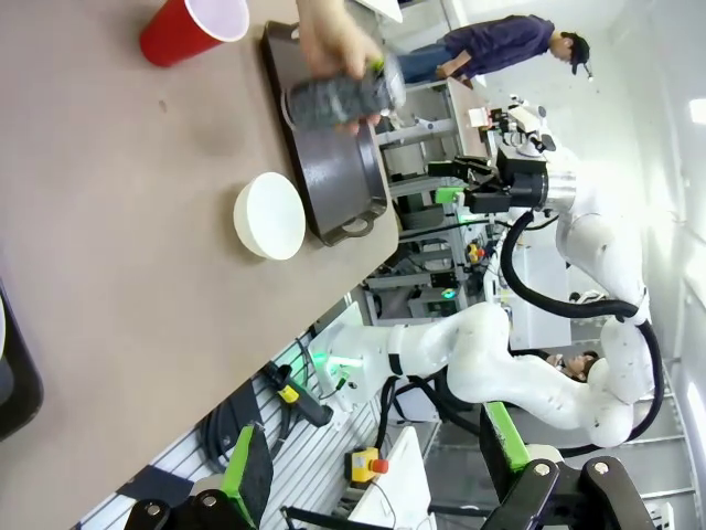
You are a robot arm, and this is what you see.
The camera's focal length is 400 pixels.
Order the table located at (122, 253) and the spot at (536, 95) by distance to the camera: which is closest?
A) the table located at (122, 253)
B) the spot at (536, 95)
A
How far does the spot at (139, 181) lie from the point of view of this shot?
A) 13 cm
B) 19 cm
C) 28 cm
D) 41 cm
D
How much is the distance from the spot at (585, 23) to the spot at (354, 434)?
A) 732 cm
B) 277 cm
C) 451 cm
C
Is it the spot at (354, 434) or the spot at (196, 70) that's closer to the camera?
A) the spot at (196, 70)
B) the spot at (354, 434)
A
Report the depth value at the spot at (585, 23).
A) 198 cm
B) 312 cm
B
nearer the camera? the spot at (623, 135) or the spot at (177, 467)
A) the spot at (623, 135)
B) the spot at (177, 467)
B
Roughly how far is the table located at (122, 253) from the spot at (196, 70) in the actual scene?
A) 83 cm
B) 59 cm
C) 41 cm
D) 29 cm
D
